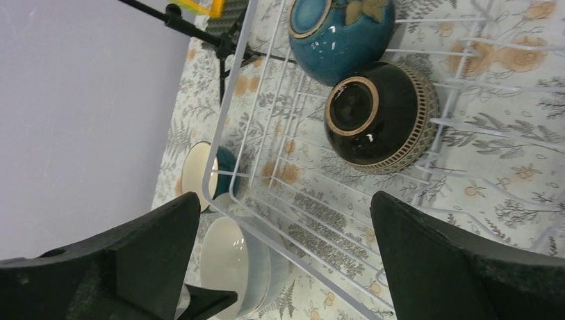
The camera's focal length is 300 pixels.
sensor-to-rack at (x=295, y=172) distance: 42.0 centimetres
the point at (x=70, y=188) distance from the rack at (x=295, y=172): 54.0 centimetres
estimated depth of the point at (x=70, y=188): 65.8 centimetres
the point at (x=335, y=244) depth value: 33.9 centimetres
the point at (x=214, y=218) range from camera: 54.2 centimetres
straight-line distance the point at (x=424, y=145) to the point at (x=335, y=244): 14.8 centimetres
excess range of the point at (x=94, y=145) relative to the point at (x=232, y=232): 27.7 centimetres
